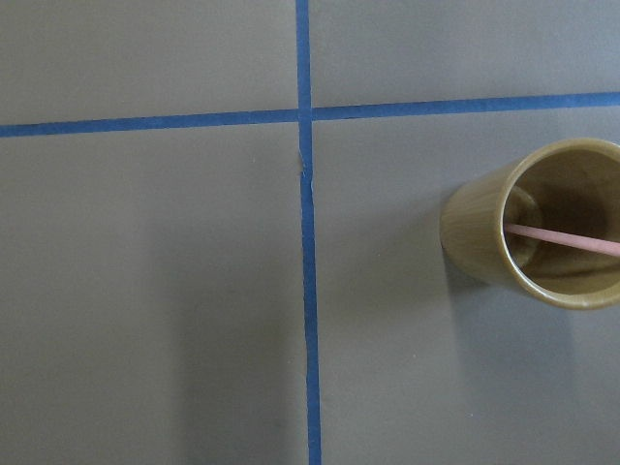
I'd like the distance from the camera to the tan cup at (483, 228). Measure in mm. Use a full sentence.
The distance from the camera to the tan cup at (483, 228) is 239 millimetres.
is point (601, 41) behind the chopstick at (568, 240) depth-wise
Yes
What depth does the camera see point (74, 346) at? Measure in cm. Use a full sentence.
Measured from the camera, point (74, 346) is 36.8 centimetres away.
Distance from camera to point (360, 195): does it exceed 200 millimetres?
Yes
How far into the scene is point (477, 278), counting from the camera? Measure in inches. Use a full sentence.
The distance from the camera to point (477, 278) is 13.6 inches.
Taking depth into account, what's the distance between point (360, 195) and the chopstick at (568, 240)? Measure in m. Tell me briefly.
Straight-line distance, point (360, 195) to the chopstick at (568, 240): 0.150 metres.
